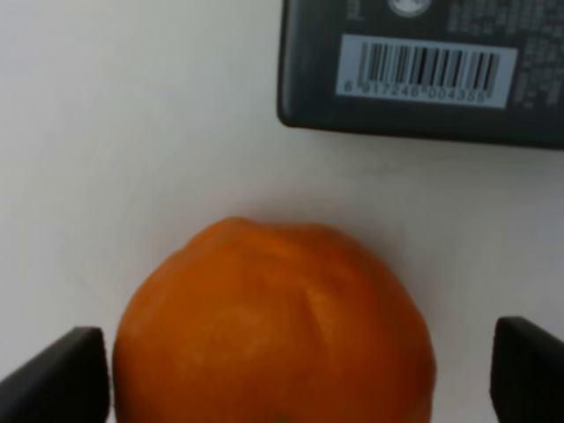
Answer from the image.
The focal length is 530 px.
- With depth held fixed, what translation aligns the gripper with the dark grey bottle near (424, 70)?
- right by 2.7 cm / up by 5.8 cm
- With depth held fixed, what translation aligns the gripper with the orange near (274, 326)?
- left by 0.6 cm / up by 1.3 cm
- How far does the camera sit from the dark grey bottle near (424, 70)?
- ~11.9 cm
